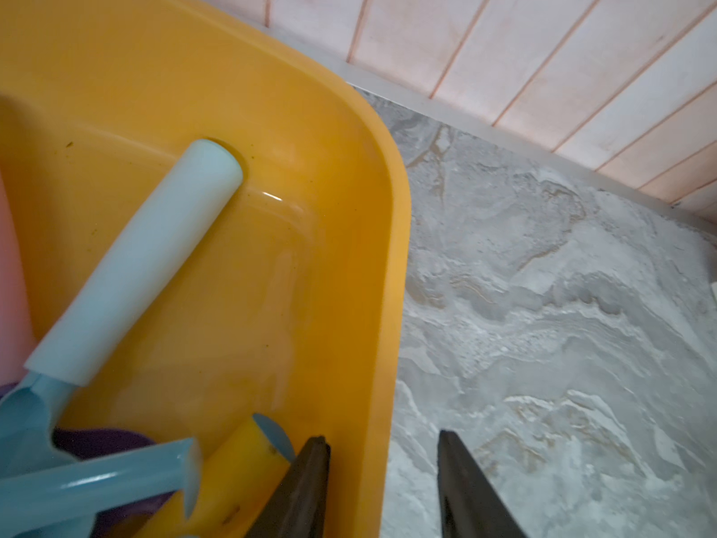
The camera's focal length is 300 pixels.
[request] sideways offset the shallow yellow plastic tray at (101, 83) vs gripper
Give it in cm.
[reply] left 11.1
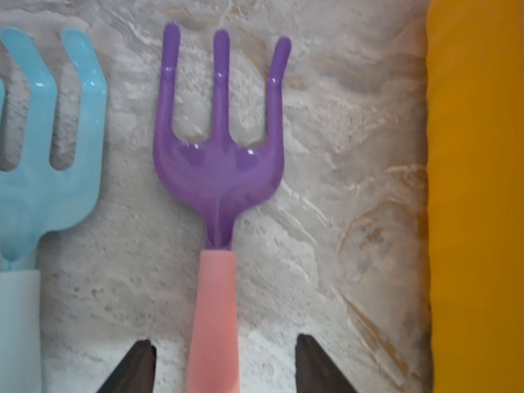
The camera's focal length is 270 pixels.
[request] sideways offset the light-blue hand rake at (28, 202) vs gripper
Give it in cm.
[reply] left 9.3
